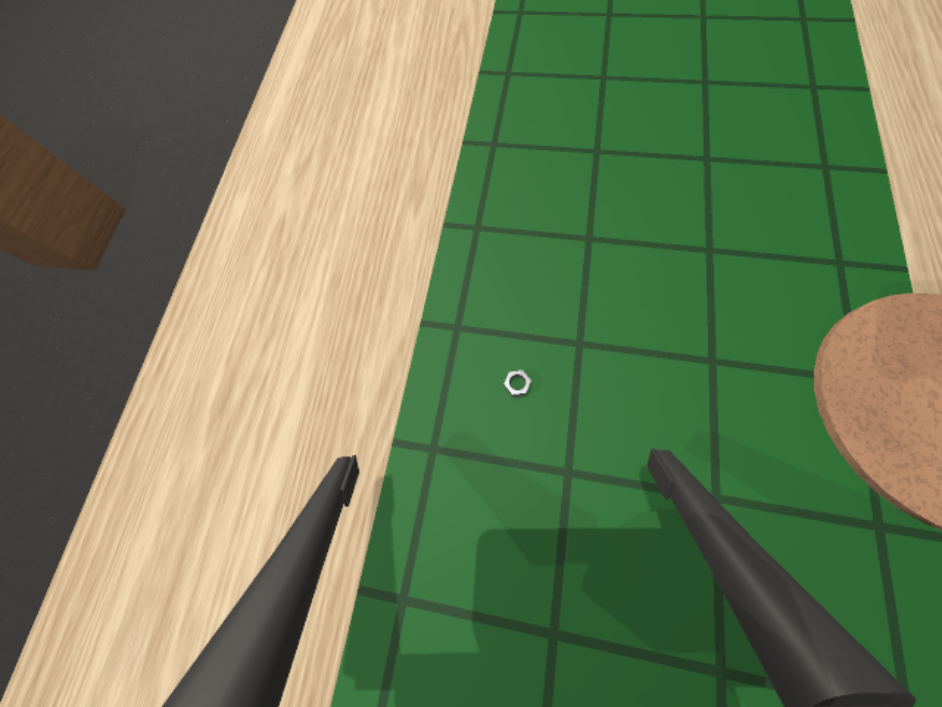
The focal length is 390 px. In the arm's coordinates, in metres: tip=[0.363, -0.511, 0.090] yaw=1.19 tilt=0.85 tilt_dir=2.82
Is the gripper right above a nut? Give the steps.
Nut: at (512, 376)
Going straight down, the gripper lands at: (503, 465)
Error right in the picture ~ 0.006 m
Error up in the picture ~ 0.036 m
Picture right, in the arm's axes = (cos(yaw), sin(yaw)) = (cos(1.19), sin(1.19)) = (0.372, 0.928)
Picture up, in the arm's axes = (-sin(yaw), cos(yaw)) = (-0.928, 0.372)
Move = error right * picture right + error up * picture up = 0.006 * (0.372, 0.928) + 0.036 * (-0.928, 0.372) = (-0.031, 0.019) m
Target = tip + move = (0.363, -0.511) + (-0.031, 0.019) = (0.332, -0.492) m
Length of the move = sqrt((-0.031)**2 + 0.019**2) = 0.036 m
Lined up (within 0.02 m)? 0.036 >= 0.02, so no
